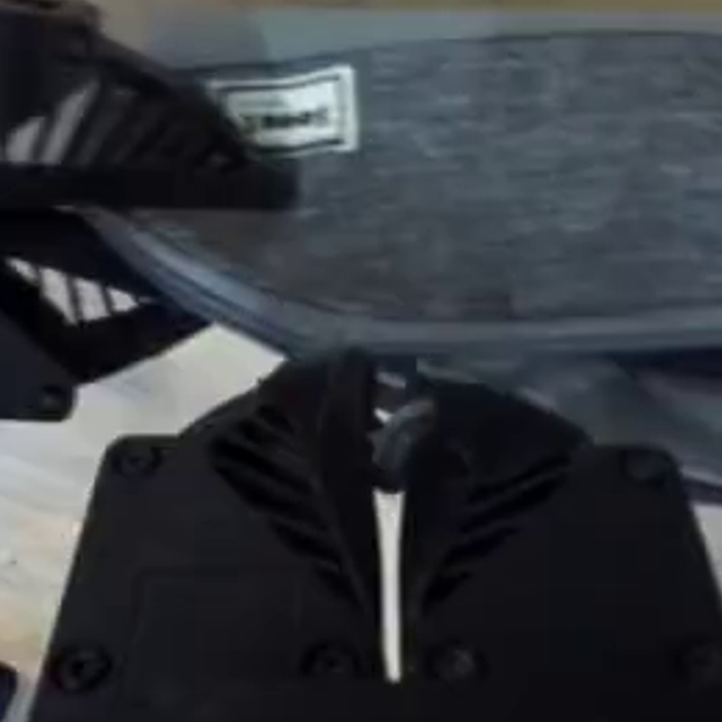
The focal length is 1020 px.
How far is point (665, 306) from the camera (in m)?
0.218
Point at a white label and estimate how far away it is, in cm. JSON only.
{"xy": [295, 115], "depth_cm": 24.1}
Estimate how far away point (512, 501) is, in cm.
13.9
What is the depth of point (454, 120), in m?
0.237
